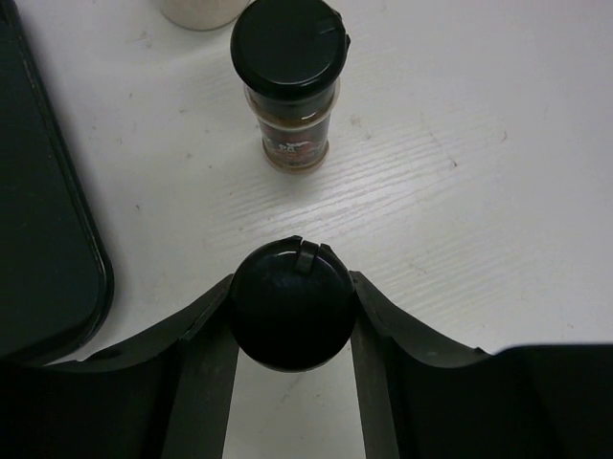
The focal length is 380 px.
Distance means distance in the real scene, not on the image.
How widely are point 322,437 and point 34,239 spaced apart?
0.205m

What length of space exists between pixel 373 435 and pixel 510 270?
0.169 m

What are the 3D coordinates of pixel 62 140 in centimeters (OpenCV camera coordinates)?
(-14.4, -5.5, 21.9)

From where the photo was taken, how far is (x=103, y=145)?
23.1 centimetres

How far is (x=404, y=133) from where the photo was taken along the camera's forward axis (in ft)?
0.769

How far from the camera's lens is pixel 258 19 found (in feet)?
0.423

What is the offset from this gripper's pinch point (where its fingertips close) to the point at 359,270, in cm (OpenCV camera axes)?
(3.5, 0.3, 7.4)

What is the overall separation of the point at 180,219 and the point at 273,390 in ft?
0.375

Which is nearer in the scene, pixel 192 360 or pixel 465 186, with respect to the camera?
pixel 192 360

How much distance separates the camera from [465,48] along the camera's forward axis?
24.2 cm

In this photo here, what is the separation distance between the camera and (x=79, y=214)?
221 mm

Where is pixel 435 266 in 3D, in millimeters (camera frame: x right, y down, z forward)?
(76, 20, 224)

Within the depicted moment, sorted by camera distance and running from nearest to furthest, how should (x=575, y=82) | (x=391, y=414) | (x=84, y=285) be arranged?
(x=391, y=414) → (x=84, y=285) → (x=575, y=82)

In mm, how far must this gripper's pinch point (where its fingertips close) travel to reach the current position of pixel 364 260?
84

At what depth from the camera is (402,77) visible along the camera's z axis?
0.784ft

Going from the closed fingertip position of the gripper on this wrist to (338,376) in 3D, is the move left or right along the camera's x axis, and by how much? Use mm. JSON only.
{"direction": "right", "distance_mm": 22}

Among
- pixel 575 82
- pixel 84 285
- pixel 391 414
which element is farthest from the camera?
pixel 575 82

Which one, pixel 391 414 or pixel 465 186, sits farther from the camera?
pixel 465 186

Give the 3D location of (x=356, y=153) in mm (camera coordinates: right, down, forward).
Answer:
(30, -49, 232)

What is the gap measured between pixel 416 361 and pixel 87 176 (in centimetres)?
23.3

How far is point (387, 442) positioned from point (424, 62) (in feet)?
0.757

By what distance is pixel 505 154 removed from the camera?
0.765ft

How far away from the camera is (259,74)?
0.415 ft

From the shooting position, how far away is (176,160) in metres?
0.231

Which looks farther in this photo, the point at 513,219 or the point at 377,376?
the point at 513,219

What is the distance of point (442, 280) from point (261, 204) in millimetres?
117

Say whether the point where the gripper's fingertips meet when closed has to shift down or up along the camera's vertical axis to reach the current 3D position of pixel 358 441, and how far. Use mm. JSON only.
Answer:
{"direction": "down", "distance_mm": 98}
